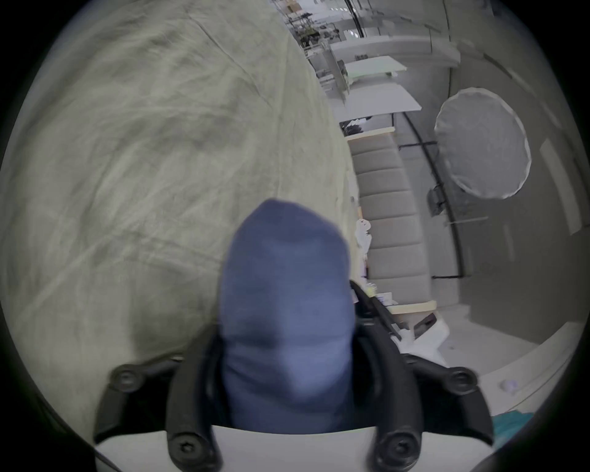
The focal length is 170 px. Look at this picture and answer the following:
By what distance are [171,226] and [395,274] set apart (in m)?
0.94

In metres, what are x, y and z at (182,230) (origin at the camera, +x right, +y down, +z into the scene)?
(-0.050, -0.003, 0.067)

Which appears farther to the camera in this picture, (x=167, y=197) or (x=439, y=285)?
(x=439, y=285)

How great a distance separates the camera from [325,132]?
0.42 meters

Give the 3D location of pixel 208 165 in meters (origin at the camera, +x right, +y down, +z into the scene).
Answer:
(-0.047, -0.038, 0.082)

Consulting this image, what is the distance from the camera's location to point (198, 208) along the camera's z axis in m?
0.08

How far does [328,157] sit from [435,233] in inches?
279.99

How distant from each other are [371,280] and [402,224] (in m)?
0.34

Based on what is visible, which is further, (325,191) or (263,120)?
(325,191)

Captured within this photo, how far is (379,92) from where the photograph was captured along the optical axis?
7.246 ft

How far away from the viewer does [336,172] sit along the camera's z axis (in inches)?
17.39

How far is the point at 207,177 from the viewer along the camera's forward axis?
0.08 metres

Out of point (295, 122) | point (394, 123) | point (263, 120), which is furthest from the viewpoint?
point (394, 123)

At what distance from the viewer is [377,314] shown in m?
0.17

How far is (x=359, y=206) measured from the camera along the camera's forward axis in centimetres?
94.2

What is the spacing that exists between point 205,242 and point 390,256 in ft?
3.04

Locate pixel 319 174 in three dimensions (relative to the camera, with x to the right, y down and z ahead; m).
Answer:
(0.043, -0.108, 0.288)

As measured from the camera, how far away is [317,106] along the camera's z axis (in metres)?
0.40

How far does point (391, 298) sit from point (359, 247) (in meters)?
0.35

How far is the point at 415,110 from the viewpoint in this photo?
1.76 m

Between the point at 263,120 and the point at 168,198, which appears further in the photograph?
the point at 263,120

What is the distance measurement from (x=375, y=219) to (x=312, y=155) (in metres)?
0.77

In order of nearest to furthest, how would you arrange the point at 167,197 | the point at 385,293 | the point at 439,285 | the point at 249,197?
the point at 167,197 → the point at 249,197 → the point at 385,293 → the point at 439,285
